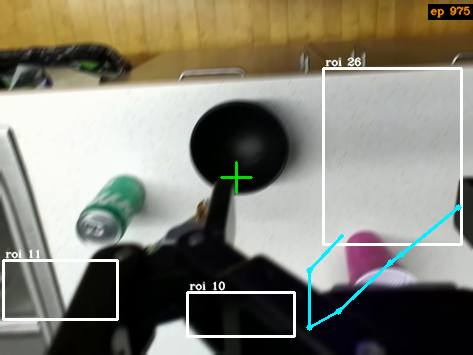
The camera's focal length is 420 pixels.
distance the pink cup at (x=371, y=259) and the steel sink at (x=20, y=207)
The 3D distance between the pink cup at (x=371, y=259) and the steel sink at (x=20, y=207) comes to 501 millimetres.
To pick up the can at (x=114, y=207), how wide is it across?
A grasp on the can at (x=114, y=207) requires a jaw opening of about 55 millimetres.
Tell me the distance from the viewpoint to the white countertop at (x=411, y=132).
The distance from the camera to the white countertop at (x=411, y=132) is 572 millimetres.
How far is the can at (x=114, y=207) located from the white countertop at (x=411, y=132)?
The 3D distance between the can at (x=114, y=207) and the white countertop at (x=411, y=132) comes to 403 millimetres.
